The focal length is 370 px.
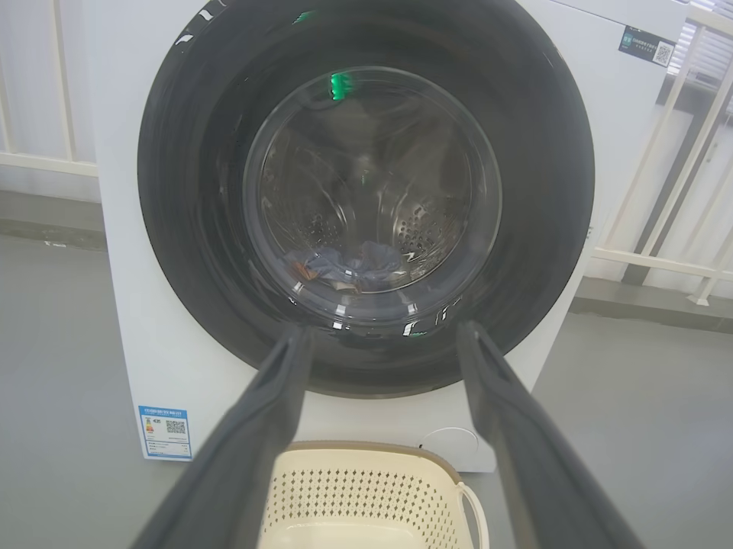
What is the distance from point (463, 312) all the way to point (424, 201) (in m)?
0.146

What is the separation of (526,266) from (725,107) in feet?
5.044

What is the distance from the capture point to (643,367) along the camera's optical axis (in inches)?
42.91

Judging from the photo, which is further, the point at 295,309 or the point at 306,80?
the point at 295,309

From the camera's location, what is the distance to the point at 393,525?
550 mm

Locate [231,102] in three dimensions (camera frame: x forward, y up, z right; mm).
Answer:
(370, 164, -127)

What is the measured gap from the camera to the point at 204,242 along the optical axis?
0.420 m

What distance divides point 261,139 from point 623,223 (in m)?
1.538

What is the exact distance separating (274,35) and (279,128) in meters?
0.091

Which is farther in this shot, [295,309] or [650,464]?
[650,464]

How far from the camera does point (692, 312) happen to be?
4.610 feet

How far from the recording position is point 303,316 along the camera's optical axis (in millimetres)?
470

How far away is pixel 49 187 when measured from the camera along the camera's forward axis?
1301mm

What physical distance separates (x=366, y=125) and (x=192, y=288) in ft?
0.869

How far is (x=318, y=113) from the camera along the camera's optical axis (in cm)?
40.2

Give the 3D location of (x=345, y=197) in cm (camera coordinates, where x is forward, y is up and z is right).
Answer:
(46.7, 9.4, -2.5)

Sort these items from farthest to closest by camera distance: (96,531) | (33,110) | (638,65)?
(33,110), (96,531), (638,65)

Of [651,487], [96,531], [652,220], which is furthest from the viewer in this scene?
[652,220]

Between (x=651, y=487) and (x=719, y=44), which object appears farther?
(x=719, y=44)

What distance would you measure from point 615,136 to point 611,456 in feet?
2.273

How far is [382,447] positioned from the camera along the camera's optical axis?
1.718 ft

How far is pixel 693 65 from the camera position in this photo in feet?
3.978

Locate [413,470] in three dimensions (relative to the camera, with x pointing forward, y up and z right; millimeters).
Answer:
(527, -290, 69)
